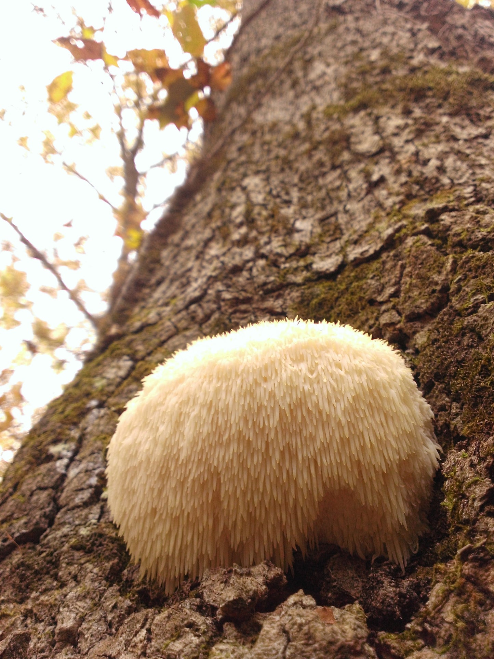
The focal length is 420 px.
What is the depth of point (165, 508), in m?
0.470
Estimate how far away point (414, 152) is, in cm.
71.9
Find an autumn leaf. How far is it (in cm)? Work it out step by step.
Location: (187, 30)
Edge pixels: (178, 8), (199, 56)
Size in the image = √((199 − 178)² + (56 − 8)²) = 52 px
True size ≈ 11.7 cm
Distance = focal length × true size / size in the image = 420 × 11.7 / 52 = 94.5 cm
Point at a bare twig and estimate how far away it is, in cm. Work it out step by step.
Location: (88, 182)
Edge pixels: (62, 161), (116, 209)
Size in the image = √((116 − 62)² + (209 − 161)²) = 72 px
True size ≈ 23.8 cm
Distance = focal length × true size / size in the image = 420 × 23.8 / 72 = 138.8 cm
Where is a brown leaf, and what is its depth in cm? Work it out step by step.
Location: (82, 50)
Edge pixels: (54, 40), (102, 54)
Size in the image = √((102 − 54)² + (54 − 40)²) = 50 px
True size ≈ 12.2 cm
Distance = focal length × true size / size in the image = 420 × 12.2 / 50 = 102.5 cm
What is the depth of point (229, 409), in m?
0.462
